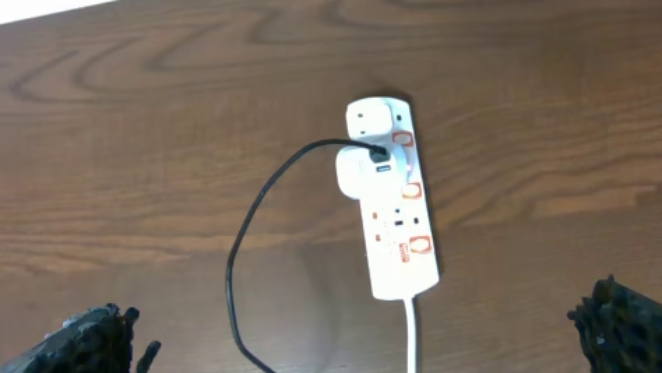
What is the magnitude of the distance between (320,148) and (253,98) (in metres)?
0.105

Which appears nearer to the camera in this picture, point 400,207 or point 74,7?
point 400,207

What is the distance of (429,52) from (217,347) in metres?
0.397

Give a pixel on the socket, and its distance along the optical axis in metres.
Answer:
[397, 220], 0.451 metres

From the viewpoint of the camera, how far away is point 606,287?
0.288 feet

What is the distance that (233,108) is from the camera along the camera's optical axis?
1.767 feet

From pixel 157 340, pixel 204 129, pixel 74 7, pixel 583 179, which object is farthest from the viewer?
pixel 74 7

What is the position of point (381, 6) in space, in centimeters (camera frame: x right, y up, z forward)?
(6.1, 21.5, 53.1)

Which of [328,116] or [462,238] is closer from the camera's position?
[462,238]

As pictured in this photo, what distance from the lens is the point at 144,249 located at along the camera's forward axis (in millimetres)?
523

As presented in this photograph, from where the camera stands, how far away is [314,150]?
1.672 feet

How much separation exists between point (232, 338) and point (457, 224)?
263mm

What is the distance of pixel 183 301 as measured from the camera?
50.3cm

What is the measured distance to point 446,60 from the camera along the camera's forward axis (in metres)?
0.503

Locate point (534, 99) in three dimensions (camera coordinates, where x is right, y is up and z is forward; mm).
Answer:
(218, 93, 477)

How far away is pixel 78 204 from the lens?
0.550 m

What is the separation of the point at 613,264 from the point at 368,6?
1.262 ft

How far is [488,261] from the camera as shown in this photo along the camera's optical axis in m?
0.454

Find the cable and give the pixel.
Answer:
(229, 275)
